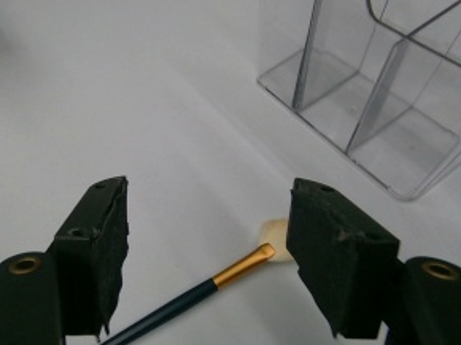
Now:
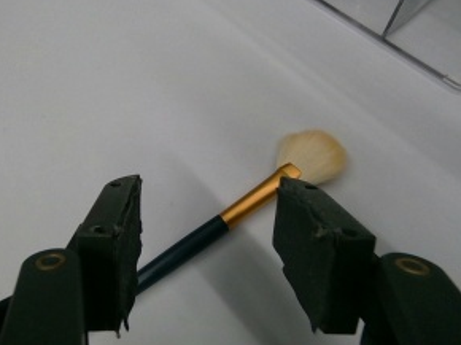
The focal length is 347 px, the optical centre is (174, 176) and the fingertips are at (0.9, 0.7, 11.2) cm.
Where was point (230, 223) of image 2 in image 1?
[219, 285]
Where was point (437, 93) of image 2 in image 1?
[384, 199]
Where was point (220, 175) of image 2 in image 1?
[210, 250]
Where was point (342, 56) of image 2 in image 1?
[315, 162]
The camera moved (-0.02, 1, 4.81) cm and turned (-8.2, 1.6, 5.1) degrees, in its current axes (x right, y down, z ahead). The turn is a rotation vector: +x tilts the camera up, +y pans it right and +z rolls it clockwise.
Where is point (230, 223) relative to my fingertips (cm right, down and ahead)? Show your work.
Match in image 1: (219, 285)
Lens distortion: small, but there's too little parallax to triangulate reliably
Depth ≈ 13.7 cm
Right of the camera = (x - centre x) * depth / focal length = (230 - 174) * 13.7 / 347 = 2.2 cm
Down from the camera = (y - centre y) * depth / focal length = (223 - 176) * 13.7 / 347 = 1.9 cm
From the fingertips = (right, down, depth) - fingertips = (2.2, 1.9, 13.7) - (0.9, 0.7, 11.2) = (1.3, 1.2, 2.5) cm
If I closed now, would that point be between the fingertips? no
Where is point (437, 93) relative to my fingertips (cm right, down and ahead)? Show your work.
Match in image 1: (384, 199)
Lens distortion: small
Without the rotation = (384, 199) rotated by (8.2, -1.6, -5.1) degrees = (371, 131)
Disparity in x = 371 - 437 = -66 px
Pixels from centre = 371 - 174 = 197 px
Depth = (focal length * move right - pixels from centre * move ahead) / disparity = (347 * (-0.02) - 197 * 4.81) / (-66) = (-6.94 - 947.57) / (-66) = -954.51 / (-66) = 14.5 cm
Right of the camera = (x - centre x) * depth / focal length = (437 - 174) * 14.5 / 347 = 11.0 cm
Down from the camera = (y - centre y) * depth / focal length = (93 - 176) * 14.5 / 347 = -3.5 cm
From the fingertips = (right, down, depth) - fingertips = (11.0, -3.5, 14.5) - (0.9, 0.7, 11.2) = (10.1, -4.2, 3.3) cm
If I closed now, would that point be between the fingertips? no
